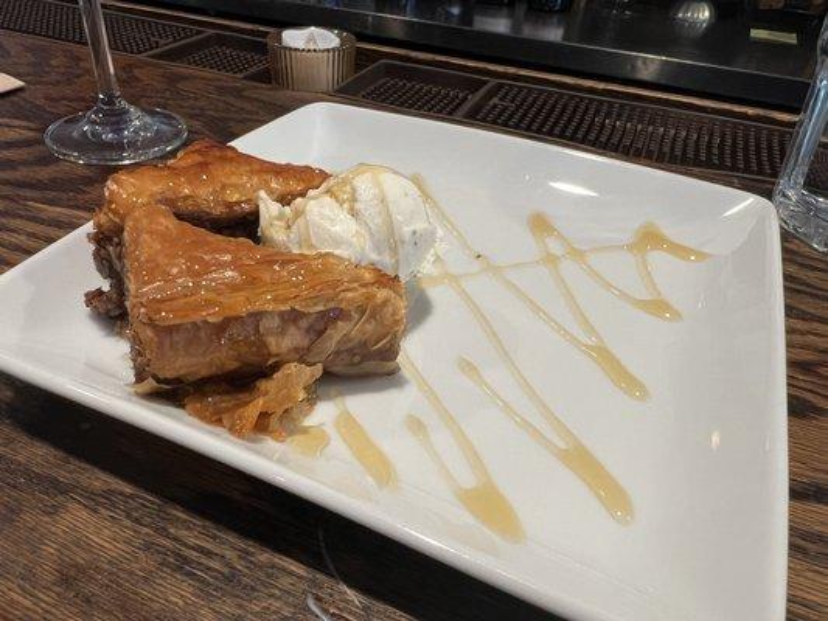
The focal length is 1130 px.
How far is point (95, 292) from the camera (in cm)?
41.2
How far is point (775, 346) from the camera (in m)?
0.398
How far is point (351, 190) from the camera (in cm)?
43.9
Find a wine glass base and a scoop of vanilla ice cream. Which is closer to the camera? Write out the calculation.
Wine glass base: pixel (115, 135), depth ≈ 56.4 cm
Scoop of vanilla ice cream: pixel (356, 221), depth ≈ 43.4 cm
Depths: 43.4 < 56.4
Closer: scoop of vanilla ice cream
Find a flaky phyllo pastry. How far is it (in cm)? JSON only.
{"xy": [247, 317], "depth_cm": 37.3}
